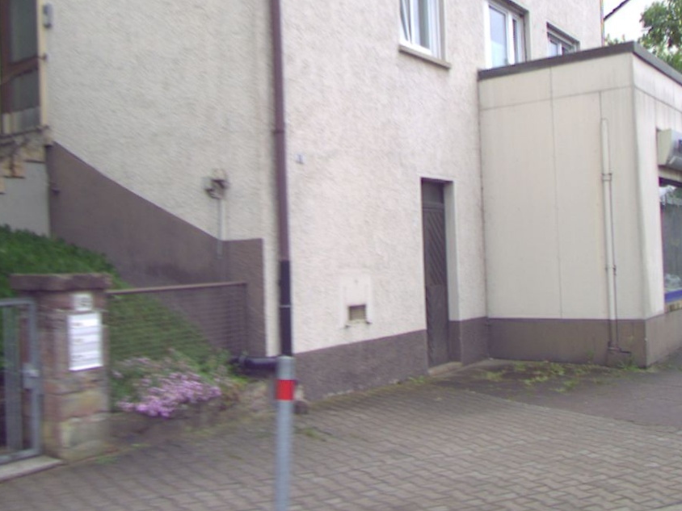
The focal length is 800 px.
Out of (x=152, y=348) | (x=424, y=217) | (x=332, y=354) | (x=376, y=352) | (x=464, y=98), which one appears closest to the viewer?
(x=152, y=348)

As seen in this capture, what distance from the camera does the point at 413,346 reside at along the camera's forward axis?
949 centimetres

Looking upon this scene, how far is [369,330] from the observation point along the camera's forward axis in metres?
8.71

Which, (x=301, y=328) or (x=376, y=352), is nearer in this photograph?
(x=301, y=328)

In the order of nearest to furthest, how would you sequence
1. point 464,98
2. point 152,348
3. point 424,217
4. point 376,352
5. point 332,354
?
point 152,348 → point 332,354 → point 376,352 → point 424,217 → point 464,98

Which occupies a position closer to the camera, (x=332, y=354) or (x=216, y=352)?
(x=216, y=352)

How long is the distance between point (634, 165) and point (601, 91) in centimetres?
99

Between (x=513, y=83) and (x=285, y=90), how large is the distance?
4.55 metres

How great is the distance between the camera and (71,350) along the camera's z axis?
5475mm

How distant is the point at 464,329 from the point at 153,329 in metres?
4.85

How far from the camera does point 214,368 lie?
6901mm

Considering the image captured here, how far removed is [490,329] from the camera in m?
11.3

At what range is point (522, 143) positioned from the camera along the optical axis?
11079 millimetres

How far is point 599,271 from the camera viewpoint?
34.6 ft

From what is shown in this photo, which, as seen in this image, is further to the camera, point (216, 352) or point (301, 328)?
point (301, 328)

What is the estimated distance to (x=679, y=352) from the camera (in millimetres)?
10933

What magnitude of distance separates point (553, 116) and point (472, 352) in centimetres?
318

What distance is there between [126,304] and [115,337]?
0.61 m

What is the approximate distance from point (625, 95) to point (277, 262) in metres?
5.40

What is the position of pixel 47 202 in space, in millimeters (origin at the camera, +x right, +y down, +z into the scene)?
(-3409, -591, 9036)

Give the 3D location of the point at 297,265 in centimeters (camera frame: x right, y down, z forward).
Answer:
(-43, 10, 768)

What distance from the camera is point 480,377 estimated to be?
30.8 ft

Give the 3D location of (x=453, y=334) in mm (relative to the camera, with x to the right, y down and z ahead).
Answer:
(1453, 993, 10677)
